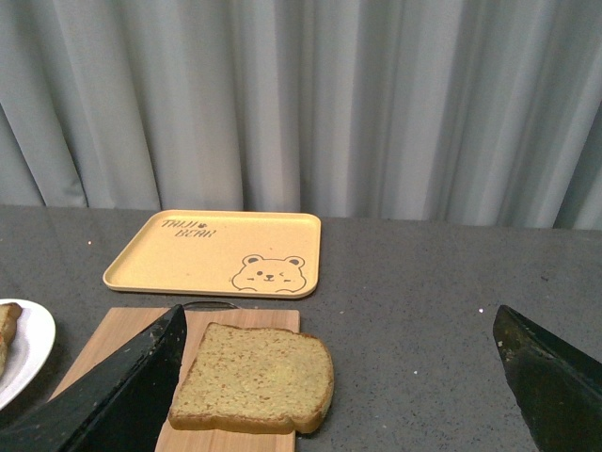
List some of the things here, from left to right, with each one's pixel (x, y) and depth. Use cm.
1. bread slice: [9, 313]; 42.6 cm
2. white plate: [32, 344]; 40.9 cm
3. wooden cutting board: [119, 325]; 44.9 cm
4. yellow tray: [203, 252]; 60.9 cm
5. bread slice: [267, 380]; 36.0 cm
6. gray curtain: [483, 112]; 62.7 cm

